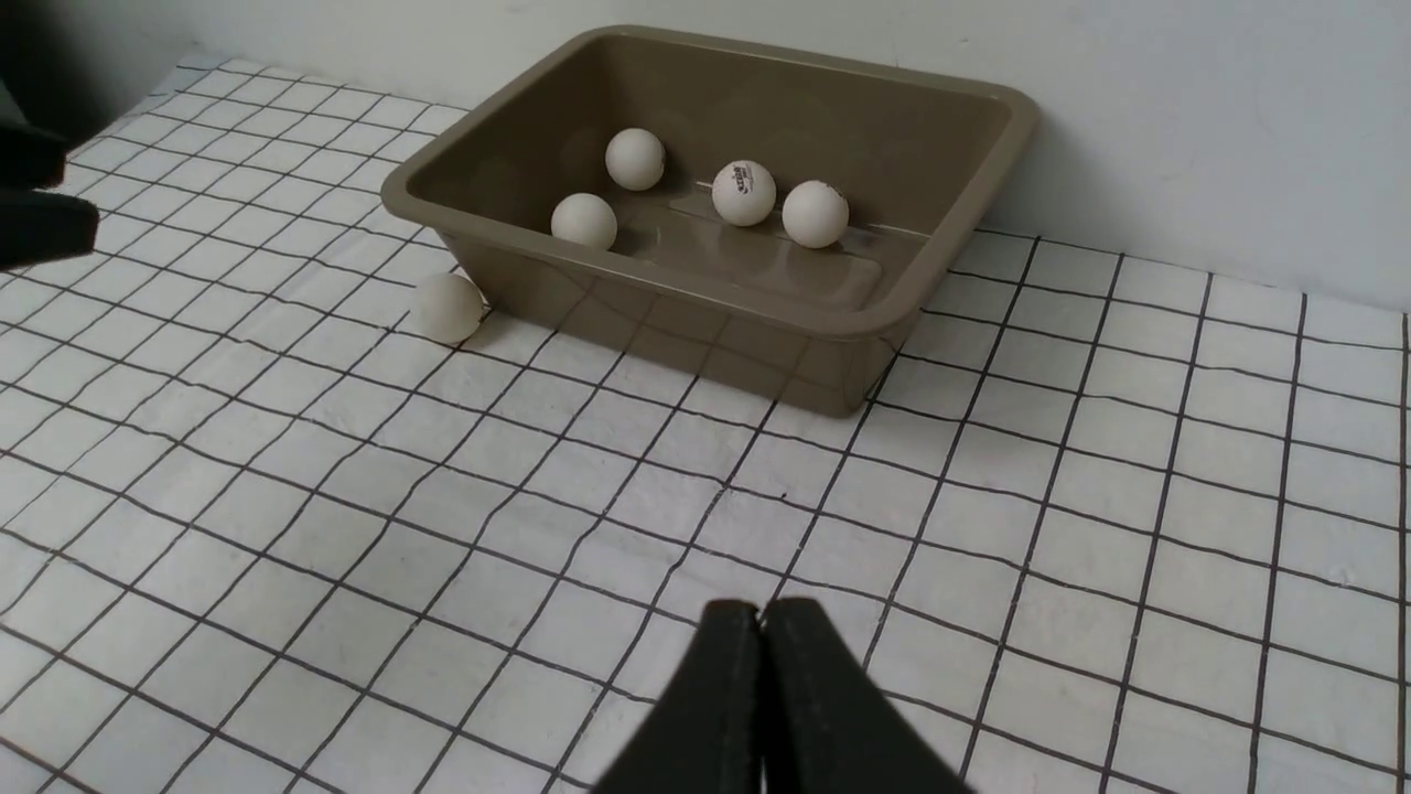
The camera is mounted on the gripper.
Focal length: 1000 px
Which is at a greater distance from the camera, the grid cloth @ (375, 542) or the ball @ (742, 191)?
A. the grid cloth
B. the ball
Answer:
B.
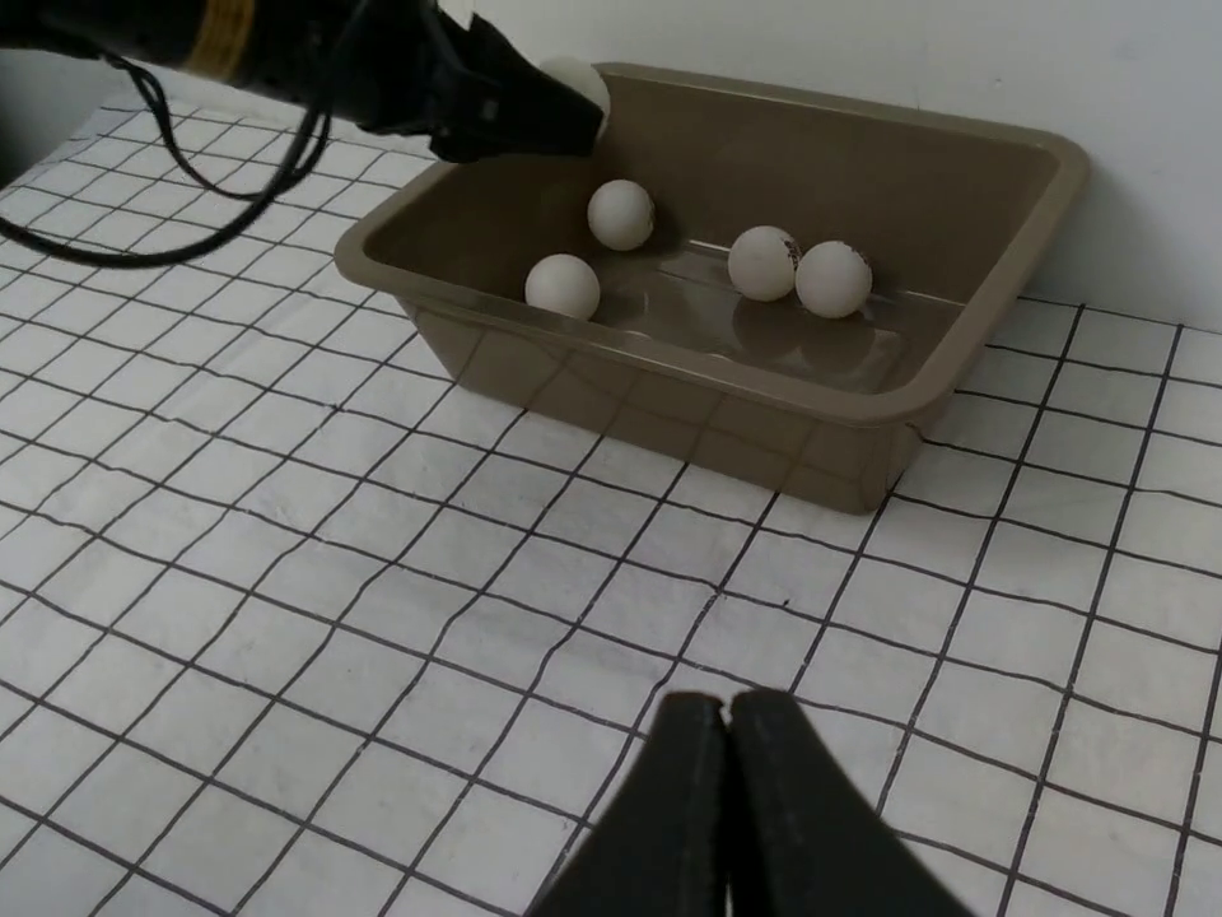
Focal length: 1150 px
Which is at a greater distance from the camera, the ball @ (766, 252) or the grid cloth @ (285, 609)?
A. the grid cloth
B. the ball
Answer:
B.
